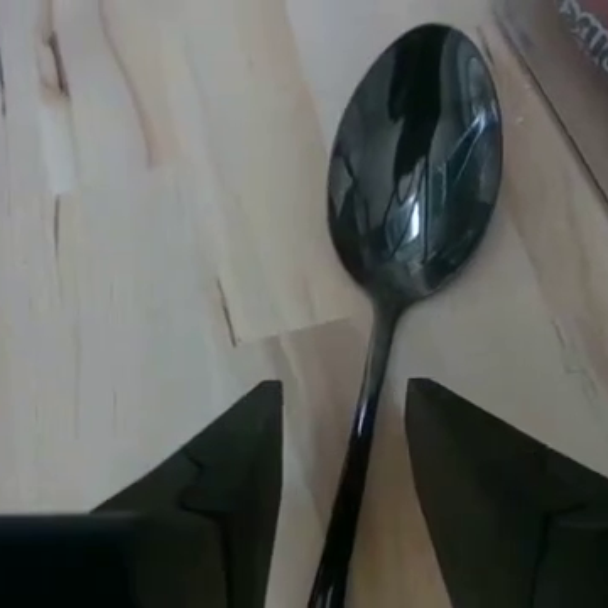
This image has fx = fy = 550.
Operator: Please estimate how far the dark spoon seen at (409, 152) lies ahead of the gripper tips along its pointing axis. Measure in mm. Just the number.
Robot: 44
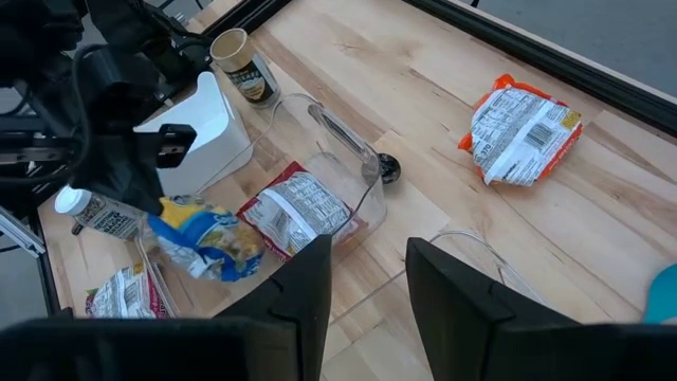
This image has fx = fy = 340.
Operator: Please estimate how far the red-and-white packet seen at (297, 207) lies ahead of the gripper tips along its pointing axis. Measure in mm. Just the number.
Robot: 272
